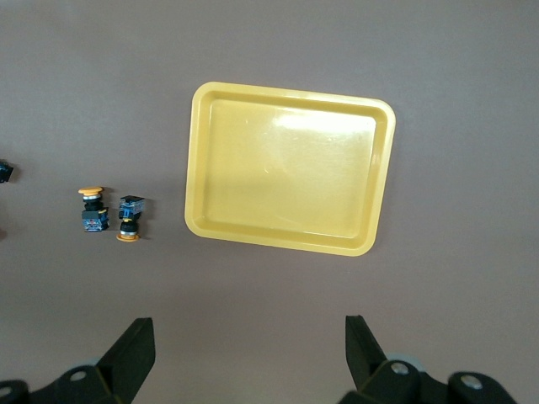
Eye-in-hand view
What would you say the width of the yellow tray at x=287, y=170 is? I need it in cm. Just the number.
33.0
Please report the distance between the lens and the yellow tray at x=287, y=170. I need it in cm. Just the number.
57.2
